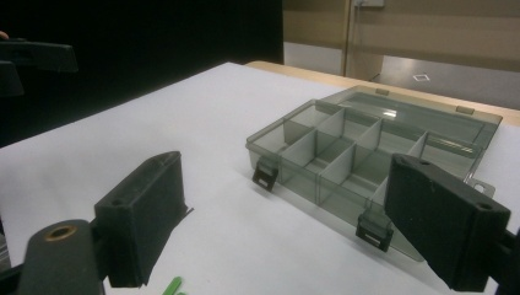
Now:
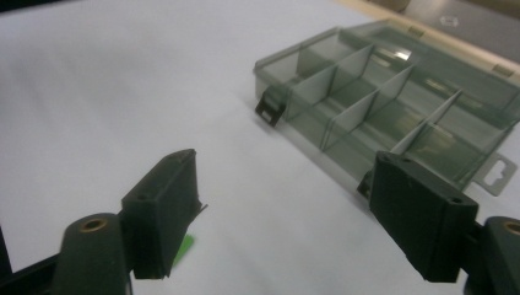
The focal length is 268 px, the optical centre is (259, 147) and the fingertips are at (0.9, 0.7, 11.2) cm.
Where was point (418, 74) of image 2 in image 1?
[389, 124]
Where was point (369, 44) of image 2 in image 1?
[342, 108]
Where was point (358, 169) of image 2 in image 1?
[353, 215]
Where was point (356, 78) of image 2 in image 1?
[338, 137]
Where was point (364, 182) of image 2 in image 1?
[360, 225]
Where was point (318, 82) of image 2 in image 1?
[303, 146]
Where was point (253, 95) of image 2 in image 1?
[249, 167]
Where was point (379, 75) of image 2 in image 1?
[356, 131]
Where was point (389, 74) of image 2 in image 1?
[366, 129]
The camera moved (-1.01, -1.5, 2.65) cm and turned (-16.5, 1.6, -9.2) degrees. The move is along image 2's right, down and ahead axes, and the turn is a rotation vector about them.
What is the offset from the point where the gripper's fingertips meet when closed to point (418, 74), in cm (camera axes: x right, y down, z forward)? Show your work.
Same point in image 1: (389, 124)
Lens distortion: small
Corrected for the turn = (389, 124) rotated by (16.5, -1.6, 9.2) degrees = (395, 65)
Disparity in x = 395 - 418 = -23 px
Pixels from centre = 395 - 259 = 136 px
Depth = (focal length * move right - pixels from centre * move ahead) / disparity = (268 * (-1.01) - 136 * 2.65) / (-23) = (-270.68 - 360.4) / (-23) = -631.08 / (-23) = 27.4 cm
Right of the camera: about 16.5 cm
Down from the camera: about -7.5 cm
Offset = (right, down, depth) - fingertips = (16.5, -7.5, 27.4) - (0.9, 0.7, 11.2) = (15.6, -8.2, 16.2) cm
Would closing now pinch that exact spot? no
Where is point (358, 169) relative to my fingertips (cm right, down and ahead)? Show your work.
Same point in image 1: (353, 215)
Lens distortion: small
Corrected for the turn = (353, 215) rotated by (16.5, -1.6, 9.2) degrees = (336, 149)
Disparity in x = 336 - 358 = -22 px
Pixels from centre = 336 - 259 = 77 px
Depth = (focal length * move right - pixels from centre * move ahead) / disparity = (268 * (-1.01) - 77 * 2.65) / (-22) = (-270.68 - 204.05) / (-22) = -474.73 / (-22) = 21.6 cm
Right of the camera = (x - centre x) * depth / focal length = (358 - 259) * 21.6 / 268 = 8.0 cm
Down from the camera = (y - centre y) * depth / focal length = (169 - 147) * 21.6 / 268 = 1.8 cm
Offset = (right, down, depth) - fingertips = (8.0, 1.8, 21.6) - (0.9, 0.7, 11.2) = (7.1, 1.1, 10.4) cm
Would closing now pinch that exact spot? no
